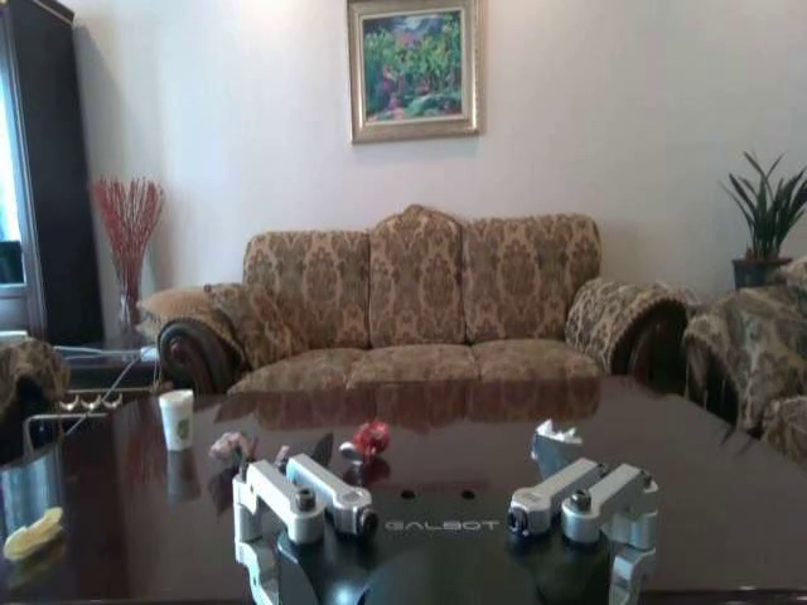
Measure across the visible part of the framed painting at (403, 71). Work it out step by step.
Actual size ≈ 80.6 cm
Endpoints: (351, 71), (479, 71)
Apparent size = 479 - 351 = 128 px
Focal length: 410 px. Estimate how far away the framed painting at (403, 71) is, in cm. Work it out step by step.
Distance from the camera = focal length · actual size / apparent size = 410 · 80.6 / 128 = 258.2 cm
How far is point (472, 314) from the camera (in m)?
2.285
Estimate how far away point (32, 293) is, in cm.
241.0
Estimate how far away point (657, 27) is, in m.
2.450
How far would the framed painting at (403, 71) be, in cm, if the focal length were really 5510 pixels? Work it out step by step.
Distance from the camera = focal length · actual size / apparent size = 5510 · 80.6 / 128 = 3469.6 cm
